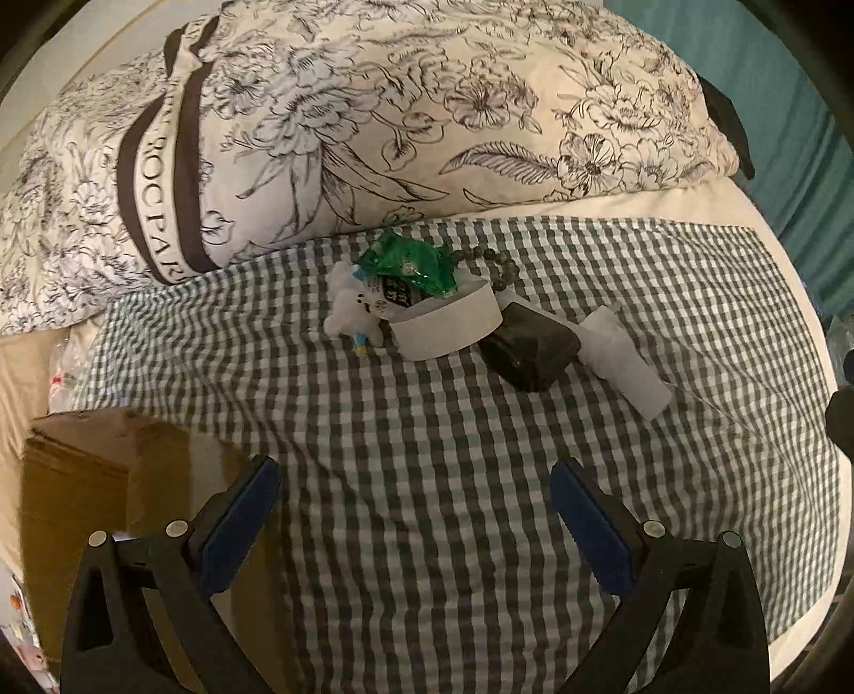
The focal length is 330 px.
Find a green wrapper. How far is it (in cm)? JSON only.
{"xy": [411, 265], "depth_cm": 26.5}
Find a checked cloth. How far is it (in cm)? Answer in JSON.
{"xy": [481, 454], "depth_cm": 23.0}
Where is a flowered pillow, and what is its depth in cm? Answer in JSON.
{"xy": [374, 123], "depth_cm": 25.5}
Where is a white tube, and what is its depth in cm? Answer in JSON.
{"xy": [625, 369], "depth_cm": 21.5}
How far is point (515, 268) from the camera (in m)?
0.295
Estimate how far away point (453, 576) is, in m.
0.193
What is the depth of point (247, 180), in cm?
26.6
